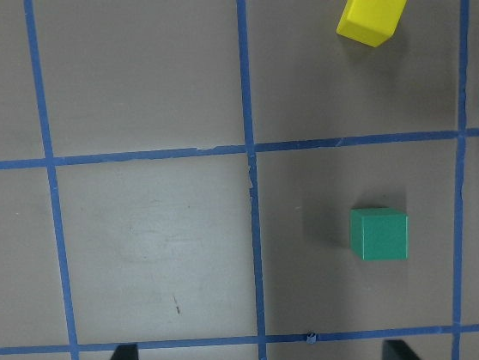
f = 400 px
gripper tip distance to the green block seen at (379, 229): 309 mm
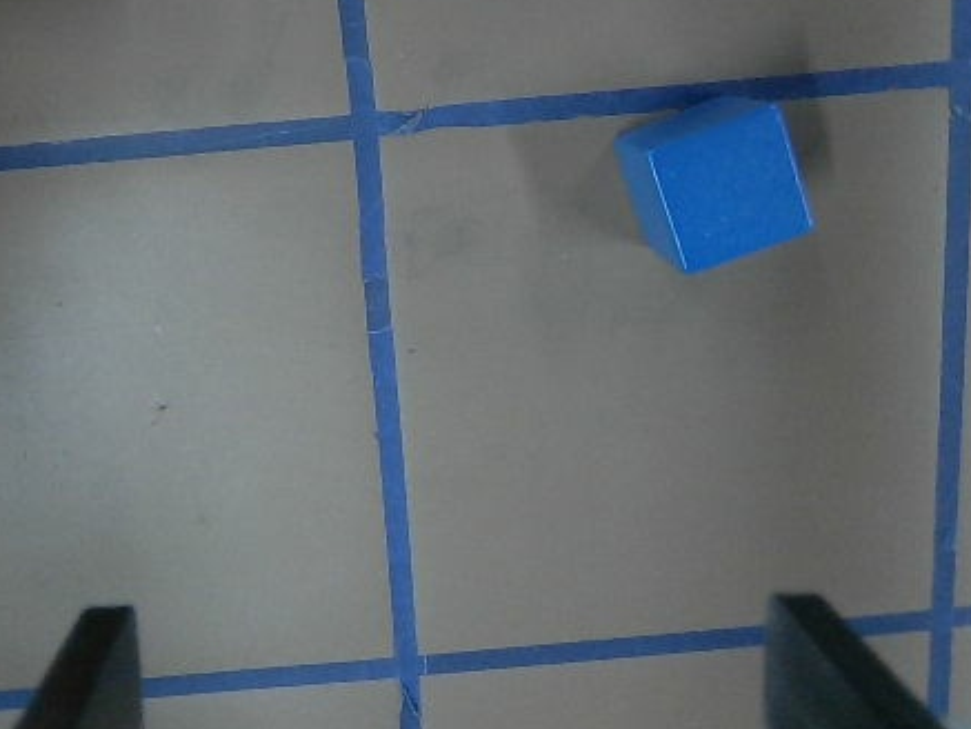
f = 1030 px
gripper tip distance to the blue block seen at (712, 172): 245 mm
